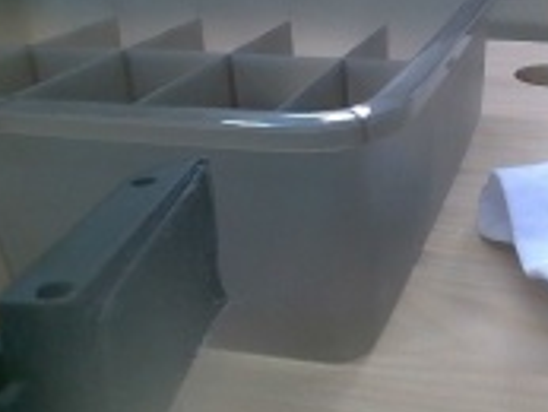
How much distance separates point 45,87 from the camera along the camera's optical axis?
318mm

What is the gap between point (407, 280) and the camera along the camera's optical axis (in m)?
0.232

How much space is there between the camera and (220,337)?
21.3 centimetres

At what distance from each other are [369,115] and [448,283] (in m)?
0.094

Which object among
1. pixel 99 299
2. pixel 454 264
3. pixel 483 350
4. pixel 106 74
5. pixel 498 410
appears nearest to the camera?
pixel 99 299

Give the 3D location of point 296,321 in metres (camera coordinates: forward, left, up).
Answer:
(0.198, -0.007, -0.032)

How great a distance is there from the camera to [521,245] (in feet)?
0.714

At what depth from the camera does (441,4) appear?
351 mm

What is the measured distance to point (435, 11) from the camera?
0.354 meters

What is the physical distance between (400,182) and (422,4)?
18.8cm

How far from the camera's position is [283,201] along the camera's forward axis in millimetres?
178

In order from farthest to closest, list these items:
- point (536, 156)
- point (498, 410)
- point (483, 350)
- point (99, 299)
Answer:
1. point (536, 156)
2. point (483, 350)
3. point (498, 410)
4. point (99, 299)

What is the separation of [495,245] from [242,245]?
0.348 ft

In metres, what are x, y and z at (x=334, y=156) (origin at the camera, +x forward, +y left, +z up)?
(0.167, -0.015, 0.012)

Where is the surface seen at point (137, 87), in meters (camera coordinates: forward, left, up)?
(0.364, 0.066, 0.060)

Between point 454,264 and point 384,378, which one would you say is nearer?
point 384,378

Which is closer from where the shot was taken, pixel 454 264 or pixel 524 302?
pixel 524 302

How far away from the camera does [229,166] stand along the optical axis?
0.584ft

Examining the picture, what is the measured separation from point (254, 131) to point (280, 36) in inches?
9.24

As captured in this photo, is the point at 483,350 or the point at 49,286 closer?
the point at 49,286

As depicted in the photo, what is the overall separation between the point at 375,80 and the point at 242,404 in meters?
0.167

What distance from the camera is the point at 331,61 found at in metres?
0.322

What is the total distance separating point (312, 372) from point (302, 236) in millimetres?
44
